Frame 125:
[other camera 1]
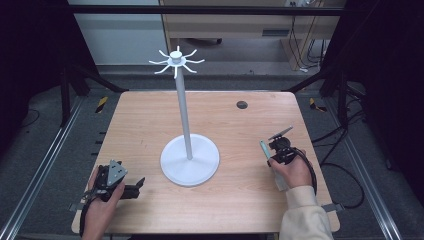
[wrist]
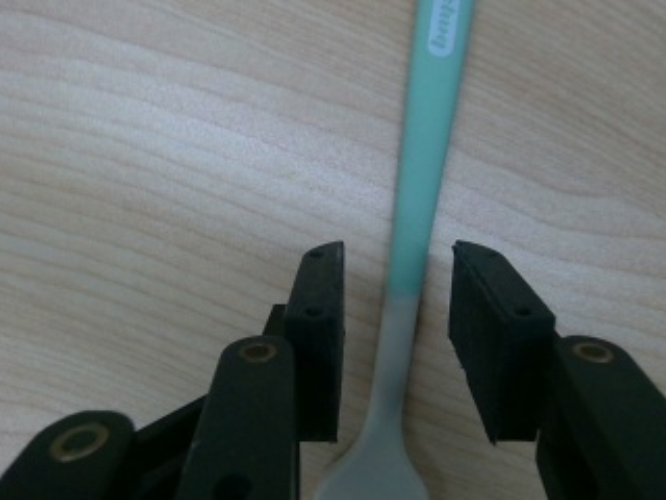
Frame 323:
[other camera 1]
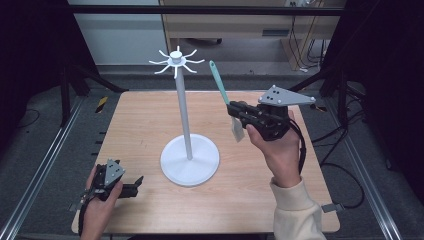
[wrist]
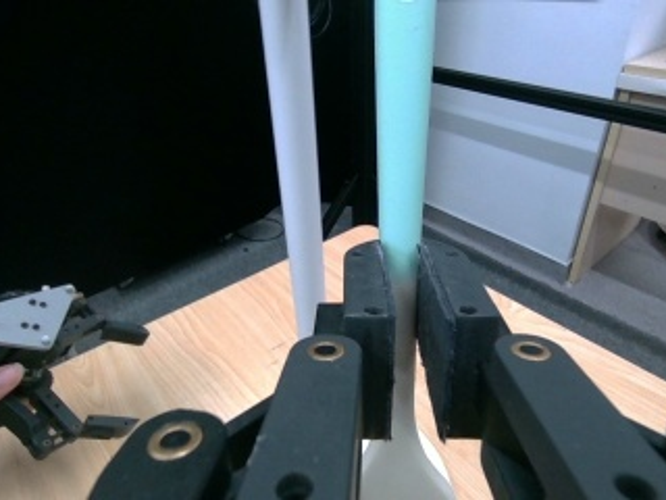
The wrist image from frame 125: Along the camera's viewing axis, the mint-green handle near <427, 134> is 12.0 cm out.
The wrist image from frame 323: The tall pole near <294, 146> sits 19.7 cm from the camera.
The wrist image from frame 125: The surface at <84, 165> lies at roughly 13.1 cm from the camera.
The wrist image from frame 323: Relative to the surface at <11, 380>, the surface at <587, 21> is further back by 83.5 cm.
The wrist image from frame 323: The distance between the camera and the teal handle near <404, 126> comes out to 8.5 cm.
